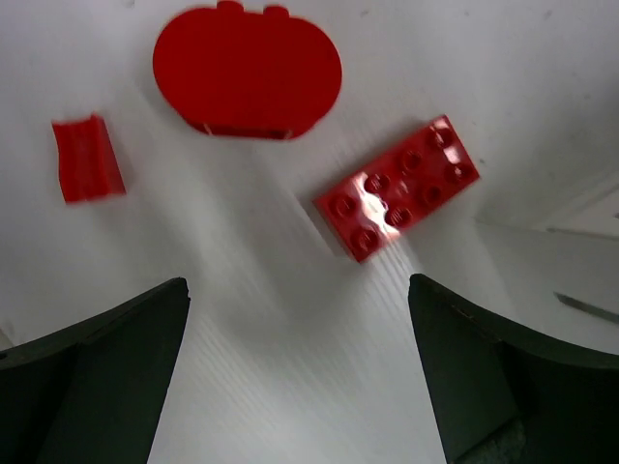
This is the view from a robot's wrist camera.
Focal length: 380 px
**From this vantage point, how far off is point (171,173) (cm)? Digits only.**
15.7

**Say the depth of point (600,75). [cm] Digits only.**
18.3

**Point (232,139) from point (600,75), distance (cm)? Digits only.**
17.8

**Give me the range from the camera to point (503,124). [cm] Digits only.**
17.8

**Point (503,124) from point (70,388), distance (cm)? Digits only.**
19.1

**In this picture, how far from the camera is point (232,139) (cm)? Digits only.**
15.9

**Estimate, in the real 3D scene, the distance from point (171,173) to point (53,421). [cm] Digits only.**
10.5

